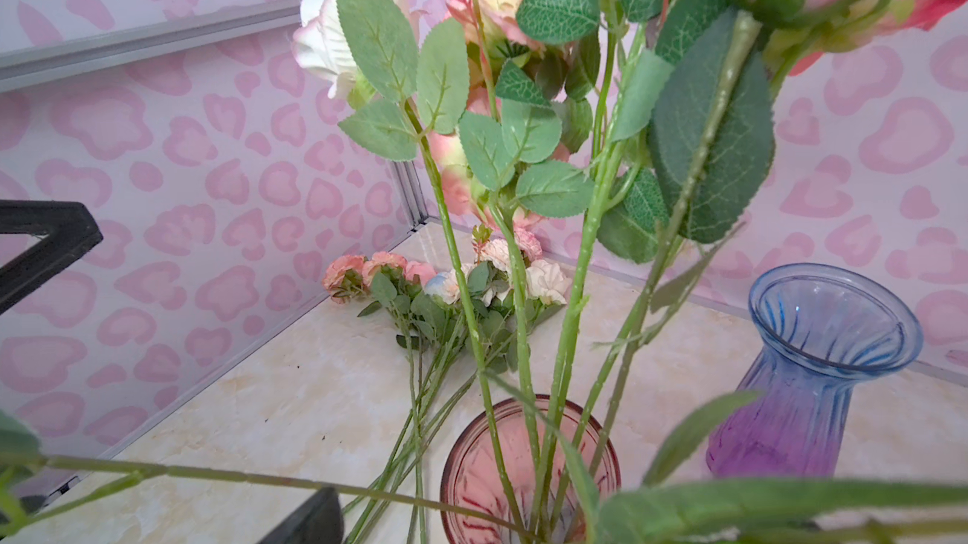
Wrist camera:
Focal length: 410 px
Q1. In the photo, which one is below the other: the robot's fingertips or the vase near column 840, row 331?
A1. the robot's fingertips

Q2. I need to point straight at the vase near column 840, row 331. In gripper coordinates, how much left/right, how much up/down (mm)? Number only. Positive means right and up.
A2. (229, -84)

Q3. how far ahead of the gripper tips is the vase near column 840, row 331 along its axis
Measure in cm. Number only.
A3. 19.0

